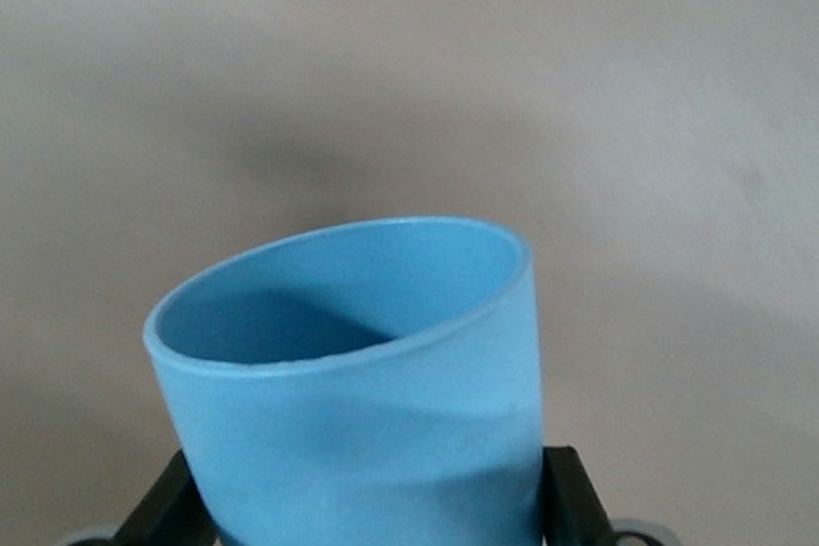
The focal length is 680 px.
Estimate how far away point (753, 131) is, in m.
0.25
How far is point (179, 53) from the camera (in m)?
0.28
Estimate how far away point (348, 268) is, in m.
0.18
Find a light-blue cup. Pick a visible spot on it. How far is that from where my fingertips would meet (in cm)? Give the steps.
Where the fingertips would meet: at (379, 468), depth ≈ 16.4 cm
Light-blue cup: at (346, 369), depth ≈ 10.8 cm
Forward = object depth - fingertip depth = 10.8 - 16.4 = -5.6 cm
Right of the fingertips ≈ -0.1 cm
Down from the fingertips ≈ -3.6 cm
Total distance = √(forward² + right² + down²) = √((-5.6)² + (-0.1)² + (-3.6)²) = 6.7 cm
